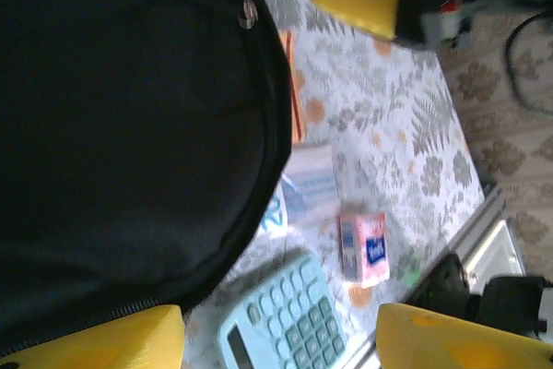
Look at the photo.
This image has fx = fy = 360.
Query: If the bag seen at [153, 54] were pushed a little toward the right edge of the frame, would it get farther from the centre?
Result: no
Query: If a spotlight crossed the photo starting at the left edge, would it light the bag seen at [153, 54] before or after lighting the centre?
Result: before
